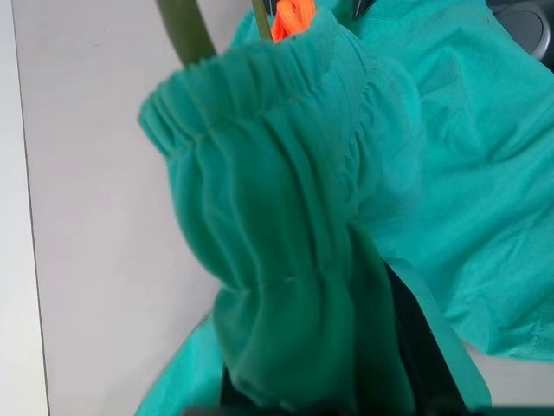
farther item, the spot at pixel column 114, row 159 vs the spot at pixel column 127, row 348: spot at pixel column 114, row 159
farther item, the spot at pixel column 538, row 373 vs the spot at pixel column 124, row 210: spot at pixel column 124, row 210
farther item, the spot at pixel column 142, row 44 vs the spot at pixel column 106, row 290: spot at pixel column 142, row 44
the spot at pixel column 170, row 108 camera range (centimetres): 6.6
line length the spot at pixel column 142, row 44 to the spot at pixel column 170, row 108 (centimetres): 26.1
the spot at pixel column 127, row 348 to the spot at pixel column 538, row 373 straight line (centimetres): 24.7
